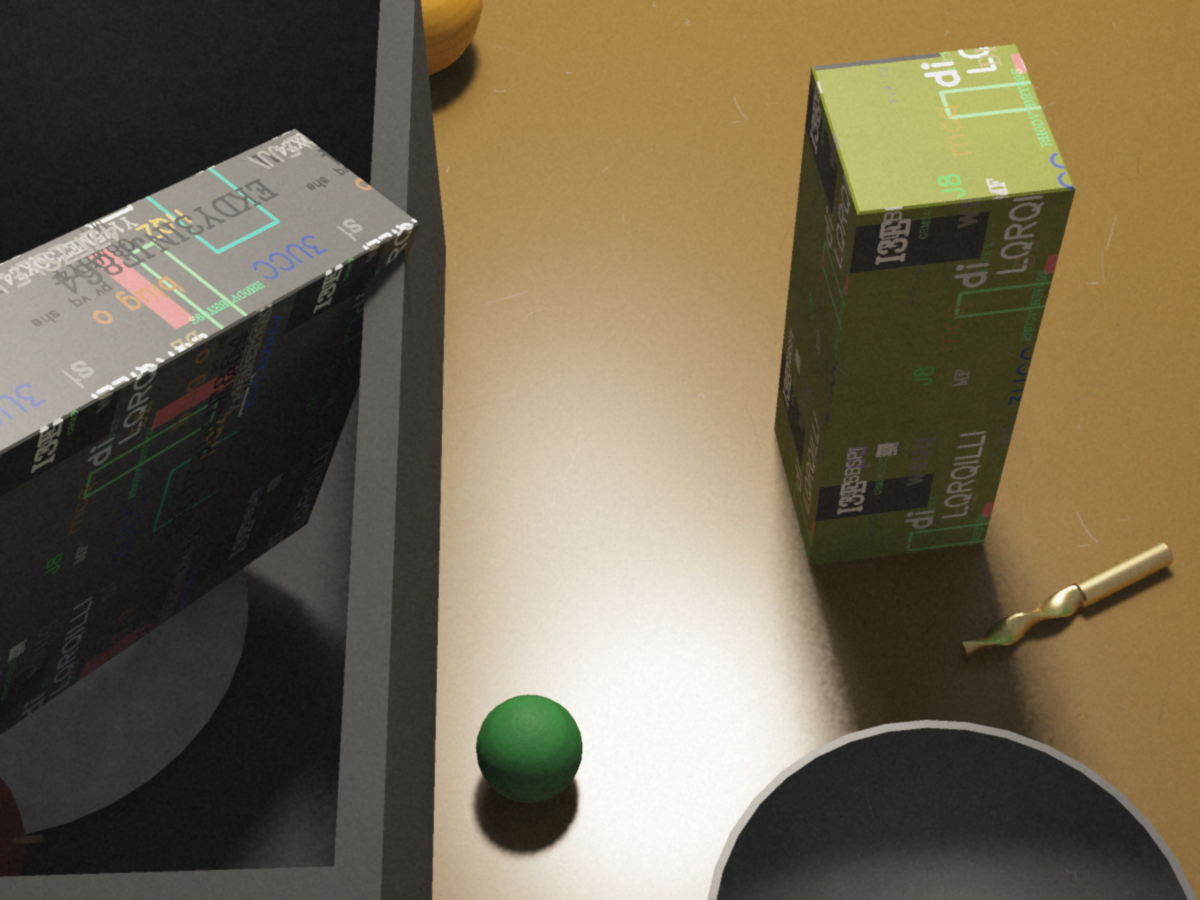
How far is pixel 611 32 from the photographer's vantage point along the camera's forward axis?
3.308ft

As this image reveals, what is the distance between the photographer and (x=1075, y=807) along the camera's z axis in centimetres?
70.3

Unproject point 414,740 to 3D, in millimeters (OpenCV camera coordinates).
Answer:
(-62, 97, 670)

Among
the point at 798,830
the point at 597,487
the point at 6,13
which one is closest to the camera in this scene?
the point at 798,830

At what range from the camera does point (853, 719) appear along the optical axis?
77.1 centimetres

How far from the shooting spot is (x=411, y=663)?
0.667 m

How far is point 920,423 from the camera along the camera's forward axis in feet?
2.446

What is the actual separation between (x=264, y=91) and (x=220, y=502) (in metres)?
0.207

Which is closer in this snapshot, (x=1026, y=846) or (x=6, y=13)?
(x=1026, y=846)

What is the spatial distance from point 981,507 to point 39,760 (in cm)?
37.7

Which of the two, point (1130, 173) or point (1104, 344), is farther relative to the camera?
point (1130, 173)

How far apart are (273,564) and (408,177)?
186 millimetres

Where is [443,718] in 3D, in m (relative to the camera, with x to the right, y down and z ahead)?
(-0.060, 0.104, 0.773)

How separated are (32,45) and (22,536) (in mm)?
286

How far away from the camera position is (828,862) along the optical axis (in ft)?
2.354

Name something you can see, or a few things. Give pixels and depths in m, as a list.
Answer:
- box (914,296): 0.686 m
- ball (529,748): 0.722 m

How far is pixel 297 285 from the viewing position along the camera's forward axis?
25.20 inches

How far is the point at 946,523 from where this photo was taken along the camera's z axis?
2.634 feet
